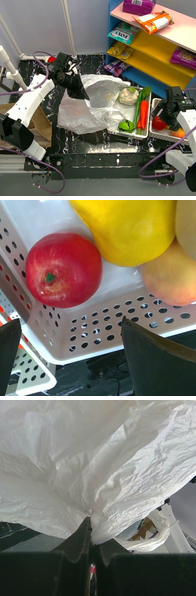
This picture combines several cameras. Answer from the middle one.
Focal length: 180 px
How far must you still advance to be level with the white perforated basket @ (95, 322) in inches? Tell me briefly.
Close to 1.5 inches.
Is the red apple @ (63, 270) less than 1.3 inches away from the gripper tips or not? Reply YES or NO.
NO
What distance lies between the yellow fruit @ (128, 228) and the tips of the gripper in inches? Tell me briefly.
The fingertips are 3.3 inches from the yellow fruit @ (128, 228).
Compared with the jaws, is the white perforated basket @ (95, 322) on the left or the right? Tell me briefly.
That's right.
